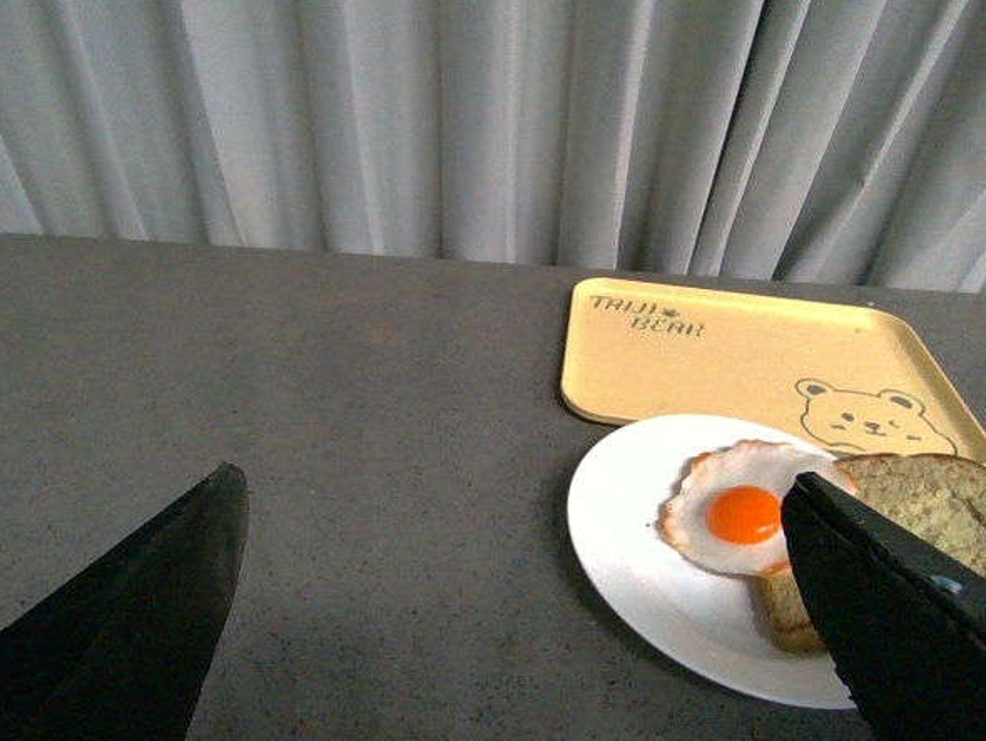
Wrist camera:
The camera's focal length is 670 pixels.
How far ahead of the fingertips is the plate located at (x=647, y=524), measured along the gripper's pointing direction?
(A) 8.8 inches
(B) 5.0 inches
(A)
Lining up with the plate located at (x=647, y=524) — what's the left/right and up/down move for the gripper?
(A) 4.5 inches left; 9.0 inches up
(B) 4.5 inches right; 9.0 inches up
(C) 4.5 inches left; 9.0 inches down
(D) 4.5 inches right; 9.0 inches down
(D)
